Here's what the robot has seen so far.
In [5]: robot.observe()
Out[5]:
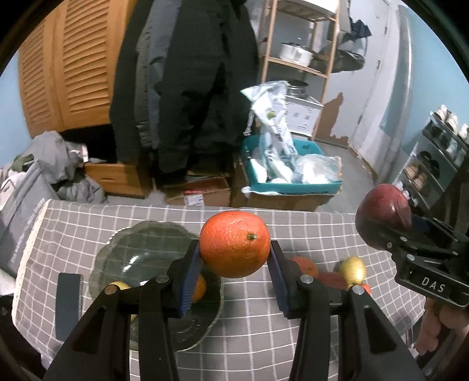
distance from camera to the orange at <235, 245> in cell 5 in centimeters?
9.2 centimetres

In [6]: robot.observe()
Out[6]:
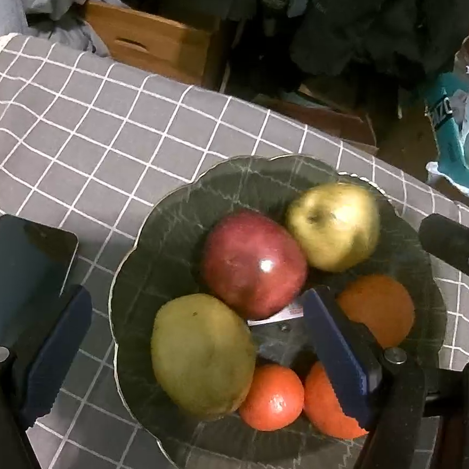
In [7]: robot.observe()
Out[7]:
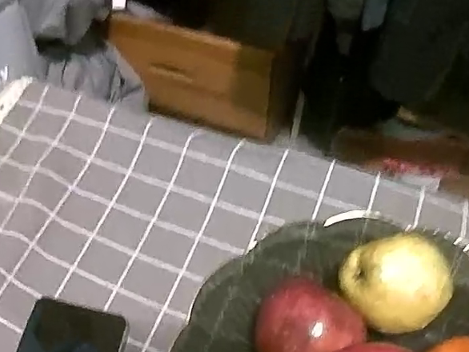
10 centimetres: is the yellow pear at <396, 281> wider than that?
nope

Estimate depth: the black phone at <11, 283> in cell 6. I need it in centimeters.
20.8 centimetres

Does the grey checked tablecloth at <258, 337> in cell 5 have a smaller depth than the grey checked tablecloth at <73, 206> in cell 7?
yep

